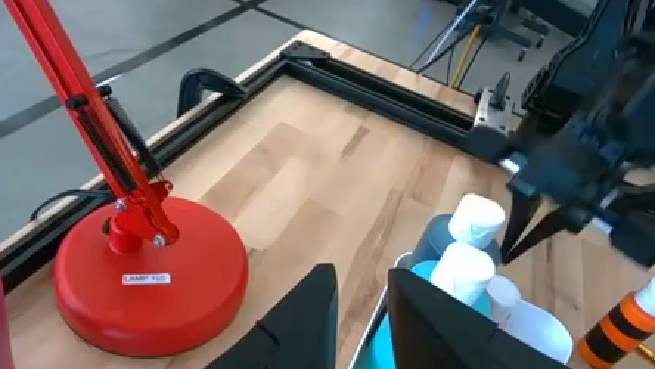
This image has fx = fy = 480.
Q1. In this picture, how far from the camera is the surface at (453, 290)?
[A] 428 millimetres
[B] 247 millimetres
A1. B

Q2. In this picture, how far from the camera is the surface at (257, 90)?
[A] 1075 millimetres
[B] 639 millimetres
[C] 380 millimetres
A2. B

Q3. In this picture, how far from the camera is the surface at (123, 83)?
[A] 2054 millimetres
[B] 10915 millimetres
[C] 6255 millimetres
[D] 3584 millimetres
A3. A

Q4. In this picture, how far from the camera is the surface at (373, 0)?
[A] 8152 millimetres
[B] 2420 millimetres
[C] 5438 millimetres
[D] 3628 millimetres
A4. D

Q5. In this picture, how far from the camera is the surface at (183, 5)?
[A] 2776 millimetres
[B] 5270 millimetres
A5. A

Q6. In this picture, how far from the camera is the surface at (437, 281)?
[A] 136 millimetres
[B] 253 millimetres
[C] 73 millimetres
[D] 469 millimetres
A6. B

